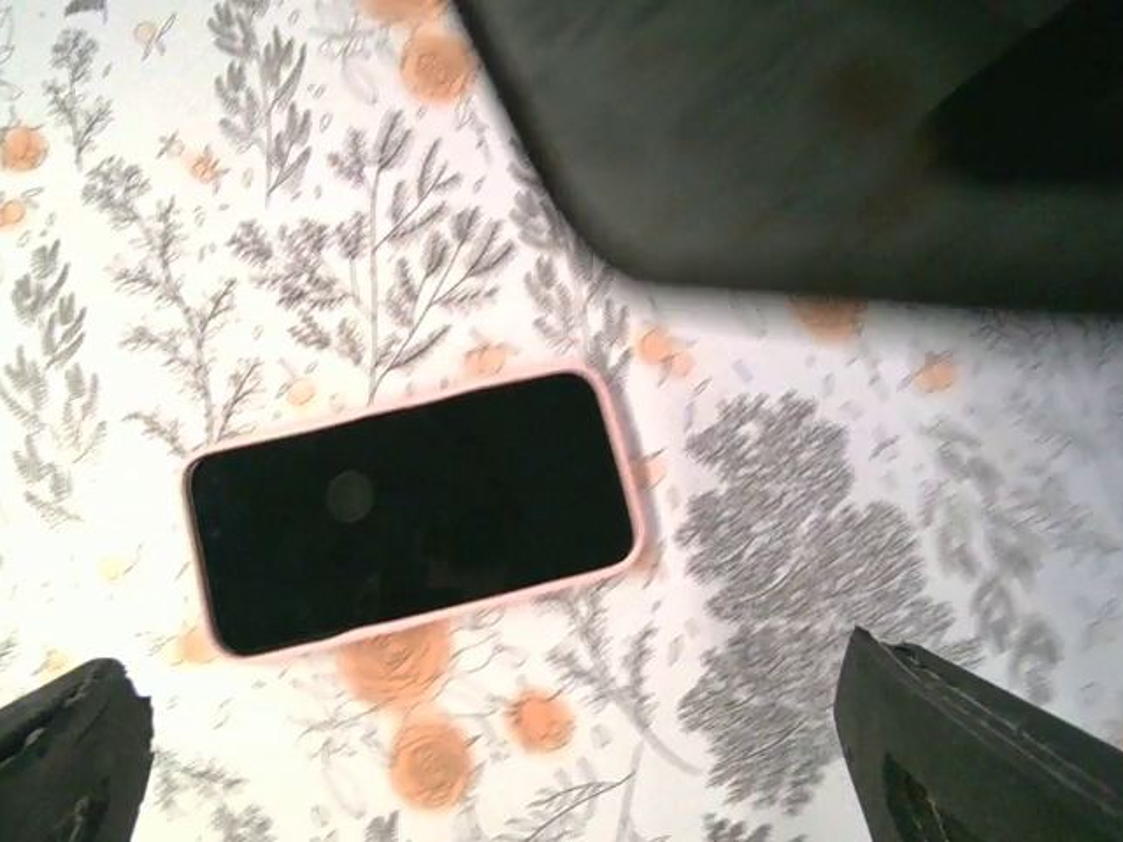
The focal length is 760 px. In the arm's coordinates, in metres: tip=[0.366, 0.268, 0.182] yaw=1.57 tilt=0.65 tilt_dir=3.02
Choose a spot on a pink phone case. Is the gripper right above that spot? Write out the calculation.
Pink phone case: at (548, 369)
Going straight down, the gripper lands at: (469, 624)
Error right in the picture ~ 0.028 m
Error up in the picture ~ 0.091 m
Picture right, in the arm's axes = (cos(yaw), sin(yaw)) = (cos(1.57), sin(1.57)) = (0.001, 1.000)
Picture up, in the arm's axes = (-sin(yaw), cos(yaw)) = (-1.000, 0.001)
Move = error right * picture right + error up * picture up = 0.028 * (0.001, 1.000) + 0.091 * (-1.000, 0.001) = (-0.091, 0.028) m
Goal = tip + move = (0.366, 0.268) + (-0.091, 0.028) = (0.275, 0.296) m
Distance to move = sqrt((-0.091)**2 + 0.028**2) = 0.095 m
Lined up (within 0.02 m)? 0.095 >= 0.02, so no
